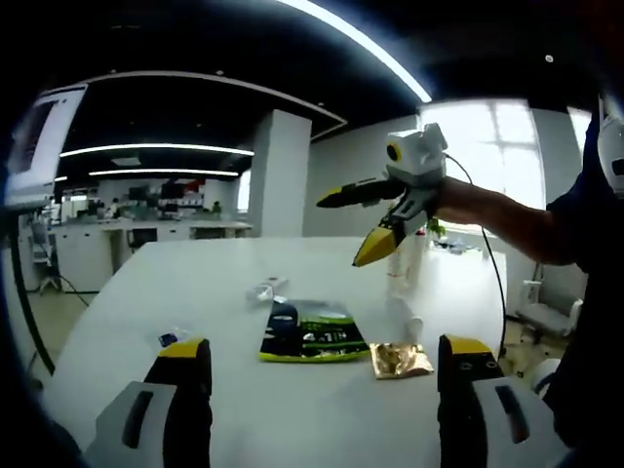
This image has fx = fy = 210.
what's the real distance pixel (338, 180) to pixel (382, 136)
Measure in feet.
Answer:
3.4 ft
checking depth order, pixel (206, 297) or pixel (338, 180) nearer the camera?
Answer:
pixel (206, 297)
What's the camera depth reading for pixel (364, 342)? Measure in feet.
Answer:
0.7 ft
